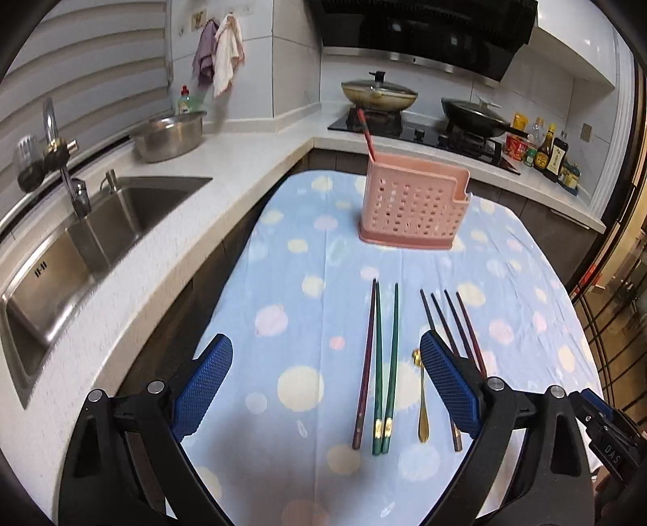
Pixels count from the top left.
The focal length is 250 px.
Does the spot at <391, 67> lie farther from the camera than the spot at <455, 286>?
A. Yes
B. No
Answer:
A
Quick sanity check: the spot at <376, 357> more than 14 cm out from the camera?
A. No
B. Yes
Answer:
B
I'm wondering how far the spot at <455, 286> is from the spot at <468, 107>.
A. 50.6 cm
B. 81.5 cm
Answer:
B
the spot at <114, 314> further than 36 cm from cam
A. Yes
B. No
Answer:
B
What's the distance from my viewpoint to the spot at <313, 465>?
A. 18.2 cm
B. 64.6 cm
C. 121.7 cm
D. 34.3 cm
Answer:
A
